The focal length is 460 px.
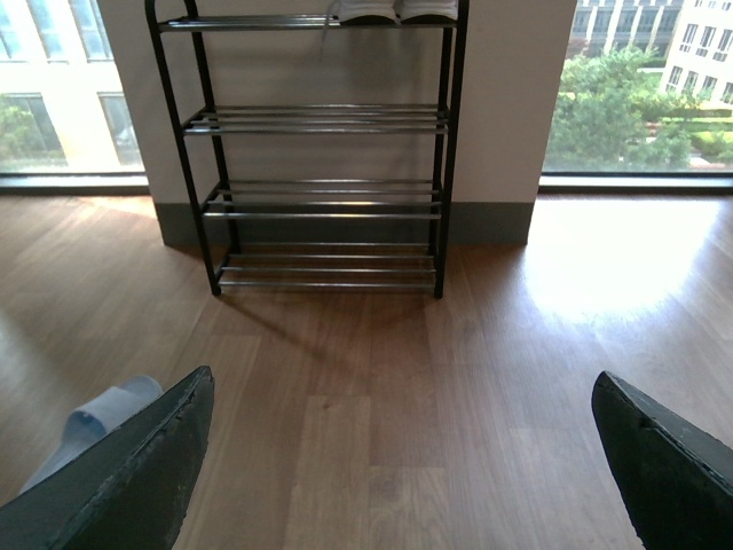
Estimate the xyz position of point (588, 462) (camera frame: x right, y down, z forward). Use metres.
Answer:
(0.315, 0.259, 0.645)

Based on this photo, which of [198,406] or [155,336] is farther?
[155,336]

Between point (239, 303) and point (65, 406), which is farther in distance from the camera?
point (239, 303)

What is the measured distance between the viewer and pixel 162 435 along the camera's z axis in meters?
0.08

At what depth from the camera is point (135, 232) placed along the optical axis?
1256 millimetres

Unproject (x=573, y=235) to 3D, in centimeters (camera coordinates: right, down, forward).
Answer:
(55.8, -12.2, 122.9)

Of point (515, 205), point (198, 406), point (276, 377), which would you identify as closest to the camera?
point (198, 406)

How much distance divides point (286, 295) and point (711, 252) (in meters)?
1.06

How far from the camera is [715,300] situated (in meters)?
0.97

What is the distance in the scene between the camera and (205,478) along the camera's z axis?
633 millimetres

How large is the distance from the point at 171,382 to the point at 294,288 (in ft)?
1.11

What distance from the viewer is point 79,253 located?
3.796 feet

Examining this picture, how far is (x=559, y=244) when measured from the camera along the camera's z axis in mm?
1187

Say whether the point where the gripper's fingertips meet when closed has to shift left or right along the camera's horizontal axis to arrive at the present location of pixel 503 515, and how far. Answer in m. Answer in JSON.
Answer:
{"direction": "right", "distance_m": 0.168}

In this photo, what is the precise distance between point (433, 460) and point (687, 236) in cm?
102.2

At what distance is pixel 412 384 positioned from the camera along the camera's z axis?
2.528 feet

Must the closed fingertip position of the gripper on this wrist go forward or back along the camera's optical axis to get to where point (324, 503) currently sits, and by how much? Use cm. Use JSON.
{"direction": "forward", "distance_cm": 49.7}

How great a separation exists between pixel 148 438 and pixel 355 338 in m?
0.80

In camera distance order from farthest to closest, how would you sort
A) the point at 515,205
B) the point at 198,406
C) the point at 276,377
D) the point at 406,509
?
the point at 515,205
the point at 276,377
the point at 406,509
the point at 198,406

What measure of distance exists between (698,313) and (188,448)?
3.631ft

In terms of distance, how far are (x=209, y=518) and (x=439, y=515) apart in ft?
0.97

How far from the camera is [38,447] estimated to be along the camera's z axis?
663mm

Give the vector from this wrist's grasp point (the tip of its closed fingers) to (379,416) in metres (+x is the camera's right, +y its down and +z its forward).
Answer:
(0.012, 0.191, 0.616)

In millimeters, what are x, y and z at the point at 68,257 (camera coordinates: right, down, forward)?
(-754, -59, 1140)

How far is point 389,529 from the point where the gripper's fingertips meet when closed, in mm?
550

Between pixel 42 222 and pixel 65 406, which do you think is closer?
pixel 65 406

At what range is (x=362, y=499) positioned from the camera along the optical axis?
0.60 meters
